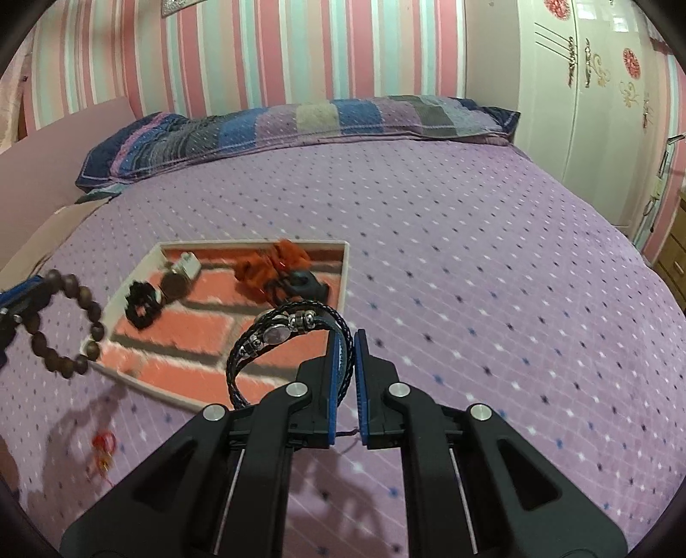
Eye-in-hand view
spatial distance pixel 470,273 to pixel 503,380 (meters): 0.16
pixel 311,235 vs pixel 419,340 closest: pixel 419,340
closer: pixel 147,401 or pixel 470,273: pixel 147,401
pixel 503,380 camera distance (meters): 0.21
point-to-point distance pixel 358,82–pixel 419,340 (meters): 1.58
